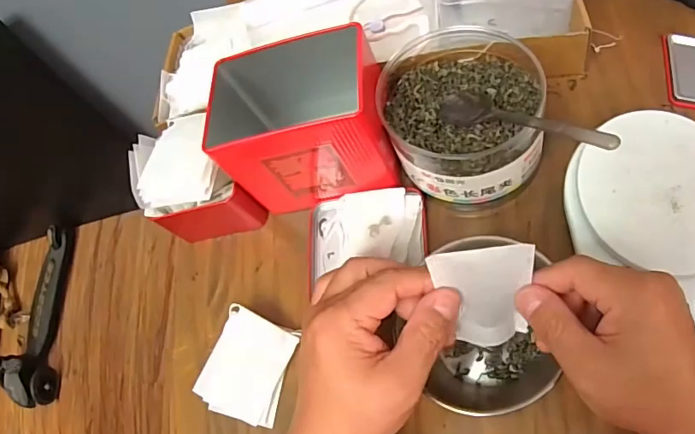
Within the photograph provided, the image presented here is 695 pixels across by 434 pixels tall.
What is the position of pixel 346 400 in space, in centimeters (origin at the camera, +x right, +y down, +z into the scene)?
(-0.2, 9.8, 27.1)

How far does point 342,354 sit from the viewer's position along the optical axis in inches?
10.78

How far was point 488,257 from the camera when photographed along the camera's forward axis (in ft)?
0.89

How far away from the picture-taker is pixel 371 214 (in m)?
0.42

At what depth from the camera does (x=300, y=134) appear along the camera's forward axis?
1.171ft

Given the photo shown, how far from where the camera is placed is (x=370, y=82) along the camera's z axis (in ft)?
1.22

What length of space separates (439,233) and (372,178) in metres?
0.07

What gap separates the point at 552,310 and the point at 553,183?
0.16 m

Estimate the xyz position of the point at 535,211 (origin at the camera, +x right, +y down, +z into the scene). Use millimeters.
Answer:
(146, -7, 396)

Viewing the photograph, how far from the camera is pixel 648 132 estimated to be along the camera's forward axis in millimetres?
353

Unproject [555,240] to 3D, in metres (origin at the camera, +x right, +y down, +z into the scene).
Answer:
(0.159, 0.015, 0.381)

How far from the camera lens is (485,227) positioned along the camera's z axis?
15.93 inches

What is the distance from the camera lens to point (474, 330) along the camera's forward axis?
1.011 ft

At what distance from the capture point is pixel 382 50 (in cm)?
42.6

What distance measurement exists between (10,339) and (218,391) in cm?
154.4
